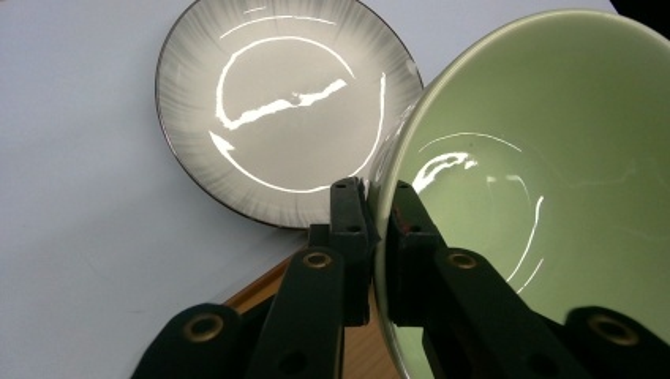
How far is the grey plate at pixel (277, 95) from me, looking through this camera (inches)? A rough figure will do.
~10 inches.

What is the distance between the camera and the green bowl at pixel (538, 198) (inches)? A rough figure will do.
~7 inches.

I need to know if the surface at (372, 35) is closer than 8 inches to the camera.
No.

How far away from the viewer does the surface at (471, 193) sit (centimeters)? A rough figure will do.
~17 centimeters.

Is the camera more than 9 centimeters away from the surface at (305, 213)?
Yes.

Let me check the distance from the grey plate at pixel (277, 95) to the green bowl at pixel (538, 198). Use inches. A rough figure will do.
~7 inches.

